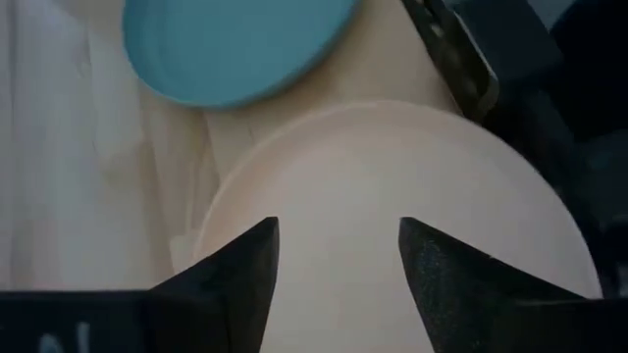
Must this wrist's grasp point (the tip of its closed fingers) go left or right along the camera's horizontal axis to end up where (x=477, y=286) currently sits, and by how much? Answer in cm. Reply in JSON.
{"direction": "right", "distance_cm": 2.3}

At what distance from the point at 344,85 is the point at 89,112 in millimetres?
213

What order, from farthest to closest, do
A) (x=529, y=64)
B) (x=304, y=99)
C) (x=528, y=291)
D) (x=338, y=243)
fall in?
1. (x=304, y=99)
2. (x=338, y=243)
3. (x=529, y=64)
4. (x=528, y=291)

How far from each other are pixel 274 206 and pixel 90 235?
144 mm

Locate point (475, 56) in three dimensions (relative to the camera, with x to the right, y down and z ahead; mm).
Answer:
(68, -52, 134)

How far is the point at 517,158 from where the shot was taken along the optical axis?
0.145 m

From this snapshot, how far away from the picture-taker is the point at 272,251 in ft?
0.304

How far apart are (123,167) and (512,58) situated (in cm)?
25.0

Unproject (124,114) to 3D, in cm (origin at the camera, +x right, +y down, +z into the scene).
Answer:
(-15.1, -5.2, 24.8)

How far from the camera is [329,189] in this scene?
185 millimetres

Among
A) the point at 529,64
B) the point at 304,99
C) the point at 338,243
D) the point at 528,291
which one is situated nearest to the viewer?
the point at 528,291

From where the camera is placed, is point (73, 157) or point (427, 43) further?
point (73, 157)

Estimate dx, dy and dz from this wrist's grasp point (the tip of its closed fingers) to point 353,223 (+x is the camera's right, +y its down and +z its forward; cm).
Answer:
(1.0, 0.5, 6.7)

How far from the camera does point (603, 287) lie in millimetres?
133

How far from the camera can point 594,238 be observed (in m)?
0.137

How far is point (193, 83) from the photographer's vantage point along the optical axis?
22.9cm

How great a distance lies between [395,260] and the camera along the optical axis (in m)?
0.165

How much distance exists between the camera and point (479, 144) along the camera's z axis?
0.155 meters

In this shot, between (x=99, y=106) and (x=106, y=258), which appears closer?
(x=106, y=258)

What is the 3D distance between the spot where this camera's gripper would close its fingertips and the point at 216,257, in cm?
4.8

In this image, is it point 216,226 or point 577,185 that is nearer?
point 577,185

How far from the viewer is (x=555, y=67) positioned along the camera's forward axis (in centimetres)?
12.2

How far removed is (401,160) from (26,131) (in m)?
0.318

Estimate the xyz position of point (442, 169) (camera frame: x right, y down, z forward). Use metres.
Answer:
(0.067, -0.006, 0.169)

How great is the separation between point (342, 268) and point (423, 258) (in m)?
0.089

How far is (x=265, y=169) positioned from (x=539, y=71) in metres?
0.146

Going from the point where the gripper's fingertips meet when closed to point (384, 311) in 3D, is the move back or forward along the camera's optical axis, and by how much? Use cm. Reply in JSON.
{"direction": "forward", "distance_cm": 5.1}
